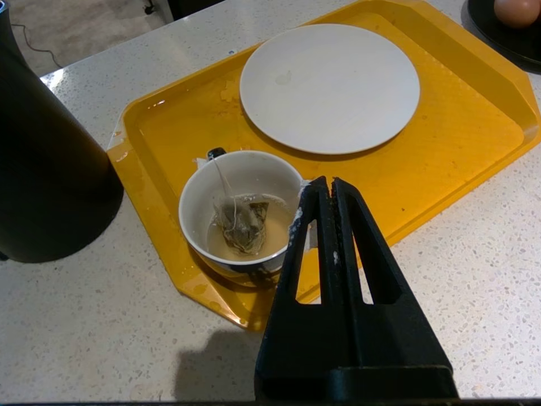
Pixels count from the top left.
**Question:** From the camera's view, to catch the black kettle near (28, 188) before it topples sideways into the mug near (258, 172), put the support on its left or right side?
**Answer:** right

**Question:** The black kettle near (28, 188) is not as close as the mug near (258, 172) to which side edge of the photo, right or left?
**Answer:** right

